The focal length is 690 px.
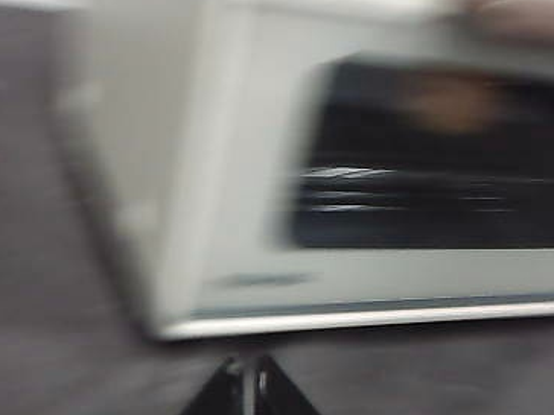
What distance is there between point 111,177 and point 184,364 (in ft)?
0.33

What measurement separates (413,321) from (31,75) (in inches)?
14.56

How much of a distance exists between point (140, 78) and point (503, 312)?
251mm

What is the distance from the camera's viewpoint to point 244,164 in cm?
26.2

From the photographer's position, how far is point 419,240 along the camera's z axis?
341mm

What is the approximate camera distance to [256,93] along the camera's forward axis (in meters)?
0.25

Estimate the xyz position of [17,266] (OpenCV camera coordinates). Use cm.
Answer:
(-13.4, 3.1, 35.3)

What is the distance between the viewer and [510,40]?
27.5 centimetres

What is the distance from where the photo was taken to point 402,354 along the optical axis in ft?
1.23

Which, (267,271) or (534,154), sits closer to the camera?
(267,271)

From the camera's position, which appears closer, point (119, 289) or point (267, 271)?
point (267, 271)

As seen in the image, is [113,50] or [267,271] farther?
[113,50]

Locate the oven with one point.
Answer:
(422, 136)

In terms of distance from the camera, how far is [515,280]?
0.39 metres

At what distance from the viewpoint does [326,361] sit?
1.157 feet

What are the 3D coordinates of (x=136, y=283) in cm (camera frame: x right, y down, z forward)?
(-6.5, 3.5, 31.4)

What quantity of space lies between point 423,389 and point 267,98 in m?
0.19

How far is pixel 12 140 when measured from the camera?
462mm
